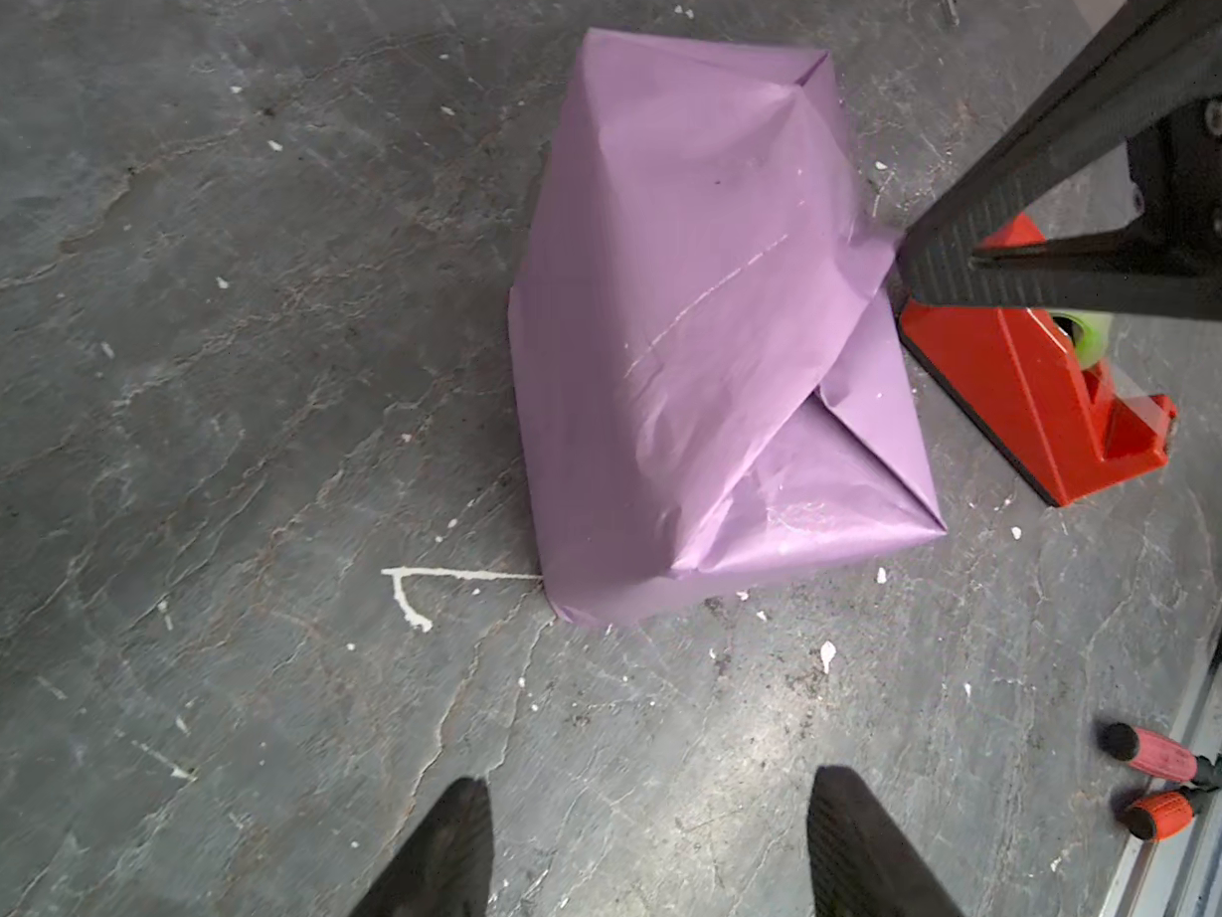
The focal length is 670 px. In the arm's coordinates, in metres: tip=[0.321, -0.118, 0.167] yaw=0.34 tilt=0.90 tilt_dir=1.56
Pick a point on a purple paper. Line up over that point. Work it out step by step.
Purple paper: at (725, 456)
Spot straight below the gripper: (462, 758)
Offset right in the image ≈ 0.027 m
Offset up in the image ≈ 0.062 m
Image right, in the arm's axes = (cos(yaw), sin(yaw)) = (cos(0.34), sin(0.34)) = (0.943, 0.333)
Image up, in the arm's axes = (-sin(yaw), cos(yaw)) = (-0.333, 0.943)
Move = offset right × image right + offset up × image up = 0.027 × (0.943, 0.333) + 0.062 × (-0.333, 0.943) = (0.005, 0.067) m
Goal = tip + move = (0.321, -0.118) + (0.005, 0.067) = (0.326, -0.051) m
Length of the move = √(0.005² + 0.067²) = 0.067 m
Lined up before moving (within 0.02 m)? 0.067 ≥ 0.02, so no
